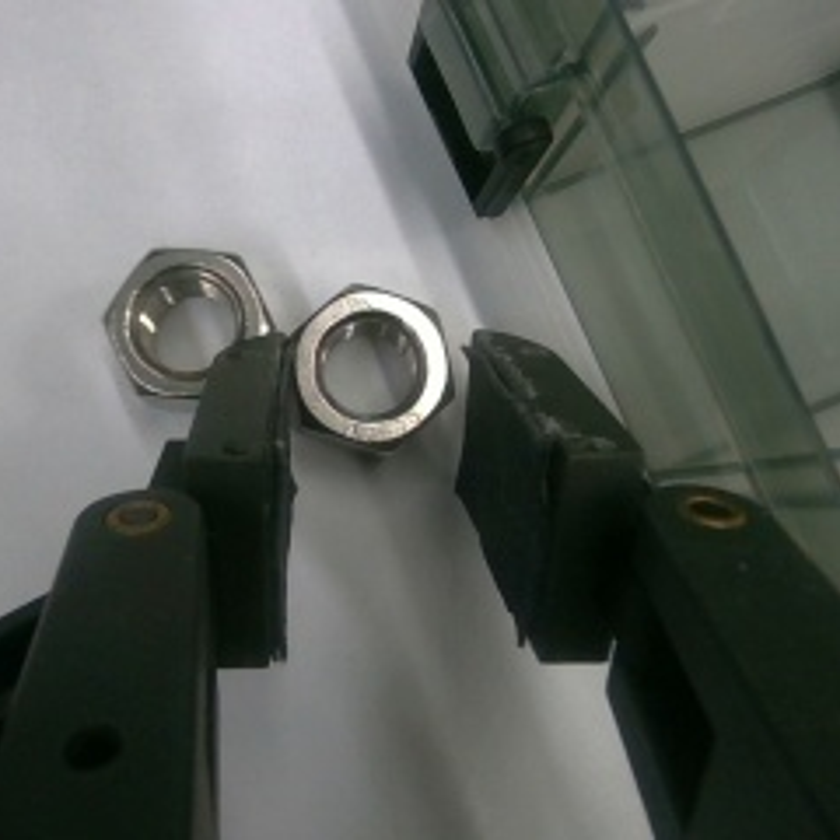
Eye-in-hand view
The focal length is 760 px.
For my lab report, what is the width of the nut seen at (365, 309)? Roughly is fine.

2cm

i need the depth for the nut seen at (365, 309)
[a] 5cm [b] 3cm [c] 2cm [d] 9cm

[d] 9cm

